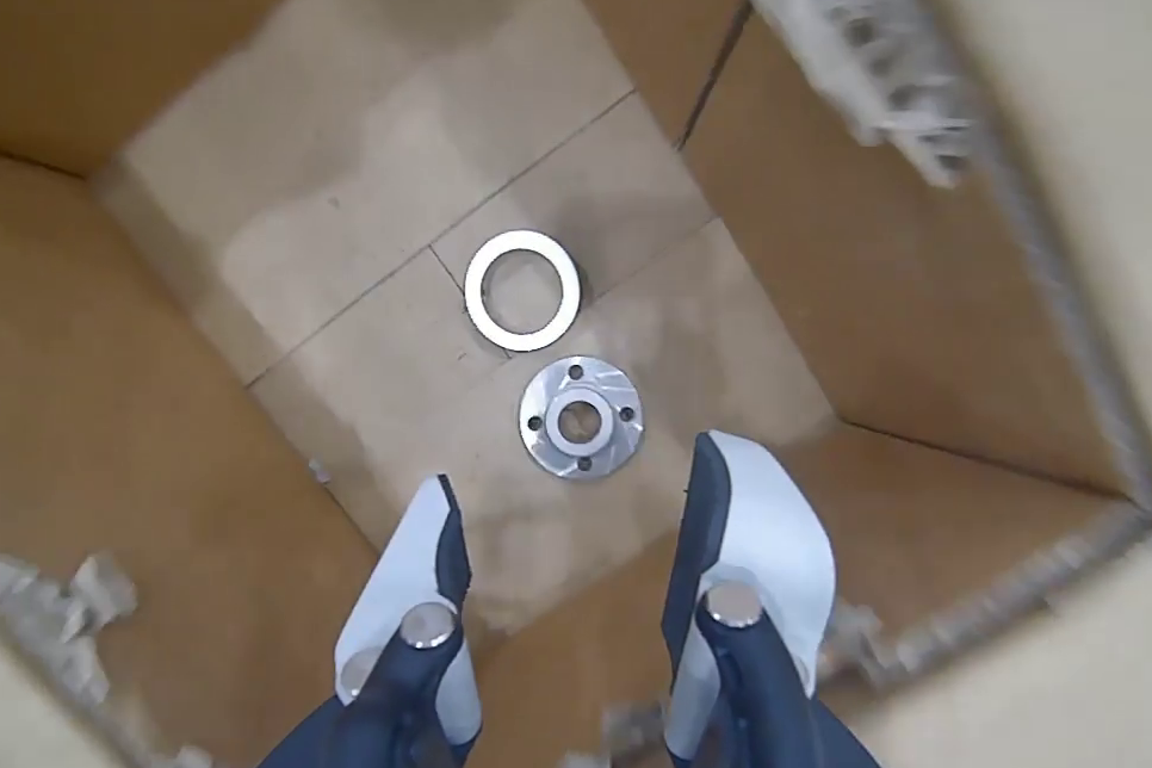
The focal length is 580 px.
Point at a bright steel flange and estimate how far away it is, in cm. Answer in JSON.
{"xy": [580, 410], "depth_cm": 27.9}
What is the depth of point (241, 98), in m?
0.24
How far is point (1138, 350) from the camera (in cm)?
11.5
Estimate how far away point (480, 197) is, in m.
0.25
